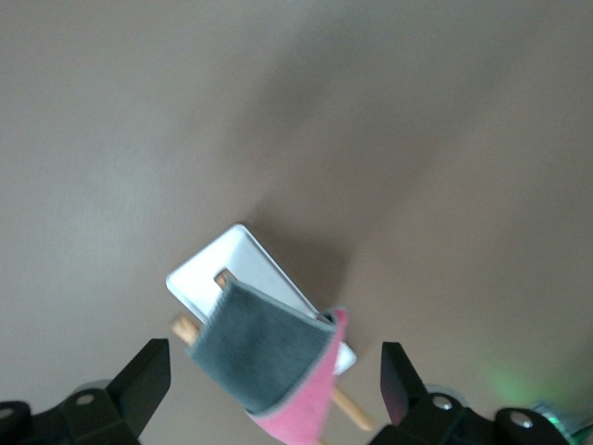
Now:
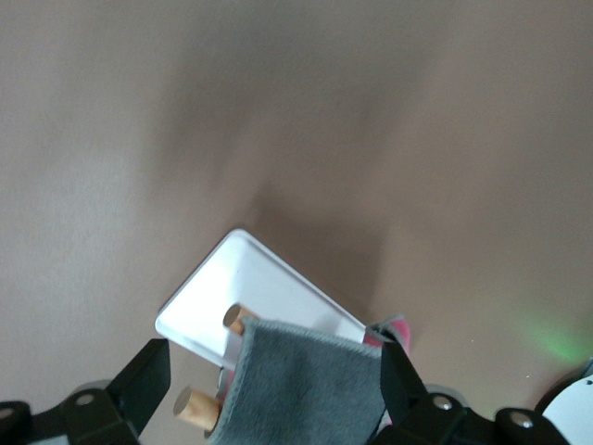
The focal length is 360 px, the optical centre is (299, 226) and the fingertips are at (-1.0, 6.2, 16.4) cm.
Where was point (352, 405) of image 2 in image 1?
[288, 356]
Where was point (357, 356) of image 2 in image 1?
[301, 323]
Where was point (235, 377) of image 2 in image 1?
[214, 314]
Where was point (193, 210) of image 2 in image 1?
[210, 204]
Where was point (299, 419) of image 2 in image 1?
[251, 355]
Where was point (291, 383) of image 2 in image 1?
[250, 329]
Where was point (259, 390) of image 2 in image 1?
[227, 326]
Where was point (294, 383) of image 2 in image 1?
[251, 330]
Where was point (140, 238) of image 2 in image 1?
[169, 216]
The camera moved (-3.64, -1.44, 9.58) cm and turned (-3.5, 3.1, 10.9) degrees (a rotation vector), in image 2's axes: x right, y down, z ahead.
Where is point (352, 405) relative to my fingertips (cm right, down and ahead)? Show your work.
Match in image 1: (288, 356)
Lens distortion: small
Without the rotation = (288, 356) rotated by (3.5, -3.1, -10.9) degrees = (291, 333)
Parallax in y = 333 - 405 = -72 px
Pixels from centre = 333 - 226 = 107 px
Depth = (focal length * move down - pixels from centre * move ahead) / parallax = (360 * (-1.44) - 107 * 9.58) / (-72) = (-518.4 - 1025.06) / (-72) = -1543.46 / (-72) = 21.4 cm
Right of the camera = (x - centre x) * depth / focal length = (352 - 299) * 21.4 / 360 = 3.2 cm
Down from the camera = (y - centre y) * depth / focal length = (405 - 226) * 21.4 / 360 = 10.6 cm
From the fingertips = (right, down, depth) - fingertips = (3.2, 10.6, 21.4) - (-1.0, 6.2, 16.4) = (4.2, 4.4, 5.0) cm
Would closing now pinch that exact spot? no
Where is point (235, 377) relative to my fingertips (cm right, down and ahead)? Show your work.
Match in image 1: (214, 314)
Lens distortion: small
Without the rotation = (214, 314) rotated by (3.5, -3.1, -10.9) degrees = (211, 308)
Parallax in y = 308 - 377 = -69 px
Pixels from centre = 308 - 226 = 82 px
Depth = (focal length * move down - pixels from centre * move ahead) / parallax = (360 * (-1.44) - 82 * 9.58) / (-69) = (-518.4 - 785.56) / (-69) = -1303.96 / (-69) = 18.9 cm
Right of the camera = (x - centre x) * depth / focal length = (235 - 299) * 18.9 / 360 = -3.4 cm
Down from the camera = (y - centre y) * depth / focal length = (377 - 226) * 18.9 / 360 = 7.9 cm
From the fingertips = (right, down, depth) - fingertips = (-3.4, 7.9, 18.9) - (-1.0, 6.2, 16.4) = (-2.4, 1.7, 2.5) cm
Would closing now pinch that exact spot? no
